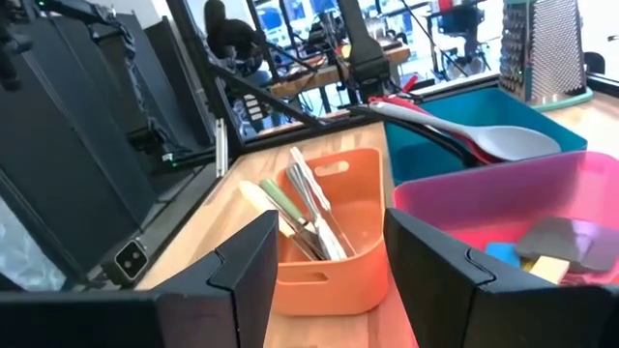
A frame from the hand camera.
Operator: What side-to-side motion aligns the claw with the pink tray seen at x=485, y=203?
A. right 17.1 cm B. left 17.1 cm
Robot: A
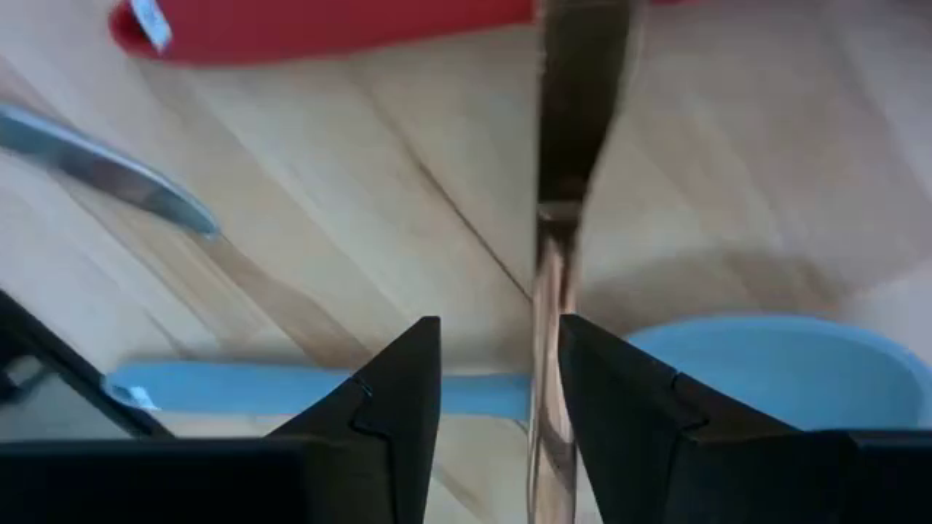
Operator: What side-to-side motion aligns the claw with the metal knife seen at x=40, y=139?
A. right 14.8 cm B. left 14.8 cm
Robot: B
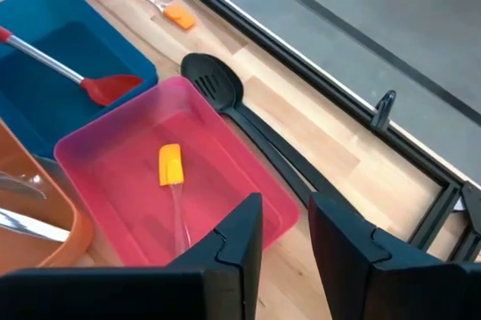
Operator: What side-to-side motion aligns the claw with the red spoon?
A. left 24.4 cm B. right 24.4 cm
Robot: A
